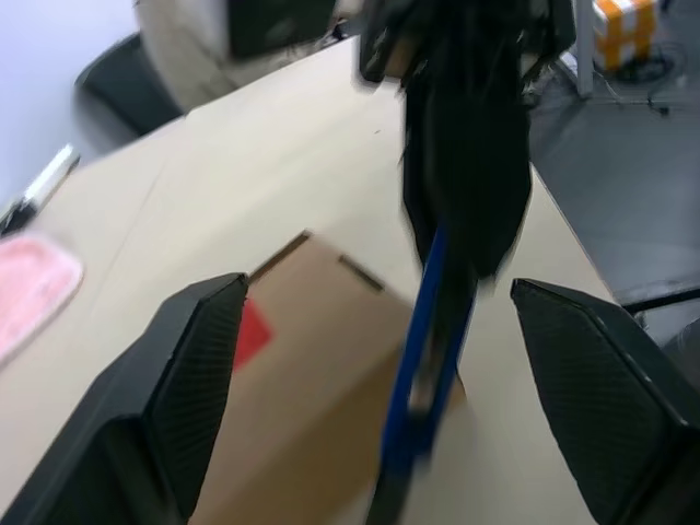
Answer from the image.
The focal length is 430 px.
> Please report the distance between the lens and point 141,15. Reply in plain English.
The z-distance from the camera to point 141,15 is 827 millimetres.
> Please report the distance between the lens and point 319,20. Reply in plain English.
The distance from the camera to point 319,20 is 132 millimetres.
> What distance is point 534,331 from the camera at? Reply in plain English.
The camera depth at point 534,331 is 94 millimetres.
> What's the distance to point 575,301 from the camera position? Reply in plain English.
The camera sees point 575,301 at a depth of 78 millimetres.
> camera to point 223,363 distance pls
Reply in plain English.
The image puts point 223,363 at a depth of 83 millimetres.
